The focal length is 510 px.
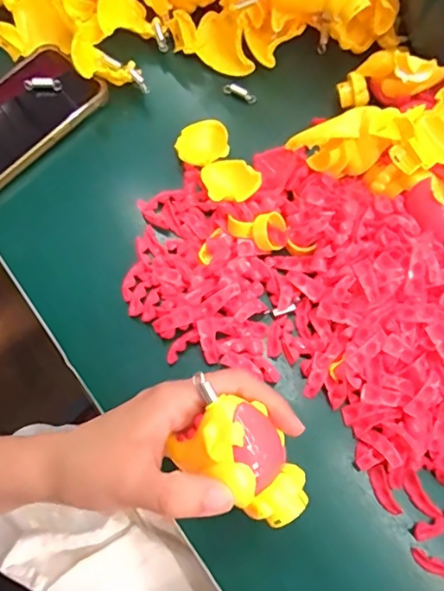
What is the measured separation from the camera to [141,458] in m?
0.240

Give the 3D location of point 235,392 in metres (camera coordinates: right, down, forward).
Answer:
(0.007, 0.049, 0.258)

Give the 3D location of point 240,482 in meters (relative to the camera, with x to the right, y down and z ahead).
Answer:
(0.009, 0.087, 0.231)

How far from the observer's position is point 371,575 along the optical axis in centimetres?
28.0

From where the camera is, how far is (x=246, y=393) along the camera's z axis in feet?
0.851

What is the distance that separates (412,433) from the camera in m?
0.294

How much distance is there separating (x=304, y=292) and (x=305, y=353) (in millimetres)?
41

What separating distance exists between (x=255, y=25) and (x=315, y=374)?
30.2cm

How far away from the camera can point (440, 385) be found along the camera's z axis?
0.297 m

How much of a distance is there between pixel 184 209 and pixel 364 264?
136 mm

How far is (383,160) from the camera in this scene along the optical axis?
366mm

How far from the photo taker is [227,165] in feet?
1.244

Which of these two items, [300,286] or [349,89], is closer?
[300,286]

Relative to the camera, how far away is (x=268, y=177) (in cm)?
38.0

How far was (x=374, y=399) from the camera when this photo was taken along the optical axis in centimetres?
30.1

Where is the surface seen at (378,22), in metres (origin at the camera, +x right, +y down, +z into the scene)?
(0.121, -0.209, 0.405)

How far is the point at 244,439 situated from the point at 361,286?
0.140m

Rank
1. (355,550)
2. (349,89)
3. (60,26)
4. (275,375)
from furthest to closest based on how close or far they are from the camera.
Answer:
(60,26) → (349,89) → (275,375) → (355,550)

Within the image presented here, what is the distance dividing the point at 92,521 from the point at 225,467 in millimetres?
193

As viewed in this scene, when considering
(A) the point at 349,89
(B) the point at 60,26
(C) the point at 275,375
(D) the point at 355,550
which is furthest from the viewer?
(B) the point at 60,26

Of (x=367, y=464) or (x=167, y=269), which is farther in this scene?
(x=167, y=269)

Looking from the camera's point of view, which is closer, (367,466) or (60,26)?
(367,466)

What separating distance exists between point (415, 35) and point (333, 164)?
0.504 feet
